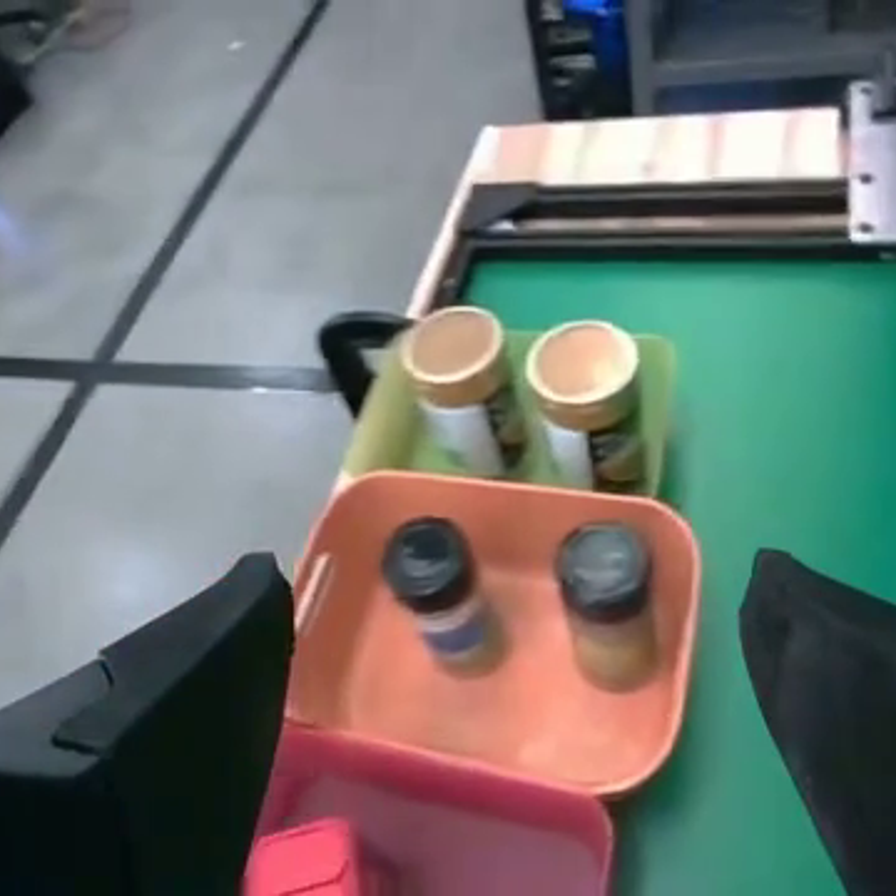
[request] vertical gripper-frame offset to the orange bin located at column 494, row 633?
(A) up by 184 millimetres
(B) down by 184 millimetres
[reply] B
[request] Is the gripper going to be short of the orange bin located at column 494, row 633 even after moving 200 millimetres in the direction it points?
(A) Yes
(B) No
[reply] A
